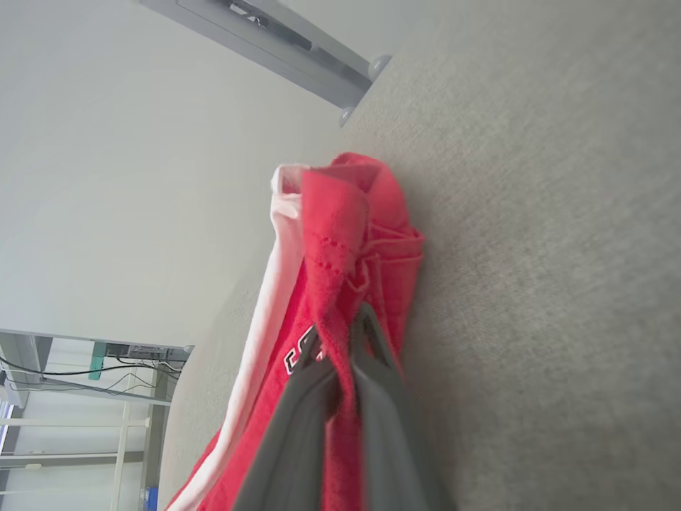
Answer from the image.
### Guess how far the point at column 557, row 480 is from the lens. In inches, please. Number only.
2.6

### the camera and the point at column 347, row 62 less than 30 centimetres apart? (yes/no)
no

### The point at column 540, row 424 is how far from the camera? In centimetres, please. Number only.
7.3

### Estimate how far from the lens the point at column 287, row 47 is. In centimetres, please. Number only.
46.7

